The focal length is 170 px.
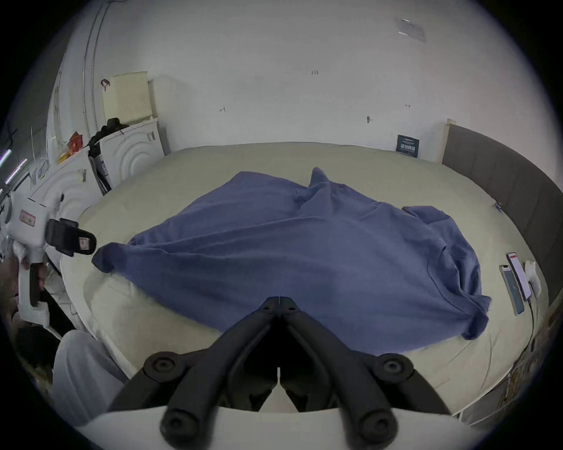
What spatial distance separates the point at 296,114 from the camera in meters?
0.889

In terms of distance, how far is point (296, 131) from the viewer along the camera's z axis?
3.136 feet

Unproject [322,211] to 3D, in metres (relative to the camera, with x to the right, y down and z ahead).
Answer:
(0.076, -0.025, 0.303)

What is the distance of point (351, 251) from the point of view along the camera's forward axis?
23.8 cm

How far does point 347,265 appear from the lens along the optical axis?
221mm

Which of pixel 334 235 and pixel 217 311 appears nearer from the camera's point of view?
pixel 217 311

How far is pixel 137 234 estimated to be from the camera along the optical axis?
292mm

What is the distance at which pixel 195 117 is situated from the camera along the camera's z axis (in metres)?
0.992

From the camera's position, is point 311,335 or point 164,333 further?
point 164,333

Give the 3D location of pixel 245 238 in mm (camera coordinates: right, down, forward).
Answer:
(-57, 21, 260)

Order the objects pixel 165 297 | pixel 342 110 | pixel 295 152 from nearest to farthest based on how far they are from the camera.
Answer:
pixel 165 297 < pixel 295 152 < pixel 342 110

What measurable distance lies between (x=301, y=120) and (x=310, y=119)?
0.057 metres

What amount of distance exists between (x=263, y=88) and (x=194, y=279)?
3.674ft

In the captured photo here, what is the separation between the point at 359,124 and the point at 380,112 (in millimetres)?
163

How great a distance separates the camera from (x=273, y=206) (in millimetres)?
330

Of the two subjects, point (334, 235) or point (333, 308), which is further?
point (334, 235)

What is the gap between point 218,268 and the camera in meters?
0.216

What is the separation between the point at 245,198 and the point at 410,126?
1.139 m

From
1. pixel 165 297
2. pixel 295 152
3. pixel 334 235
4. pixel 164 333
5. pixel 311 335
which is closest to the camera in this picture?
pixel 311 335

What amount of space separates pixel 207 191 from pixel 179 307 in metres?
0.321

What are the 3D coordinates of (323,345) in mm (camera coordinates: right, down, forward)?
(18, 50, 57)

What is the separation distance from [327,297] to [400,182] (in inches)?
17.98

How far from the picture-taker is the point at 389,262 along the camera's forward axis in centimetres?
21.6
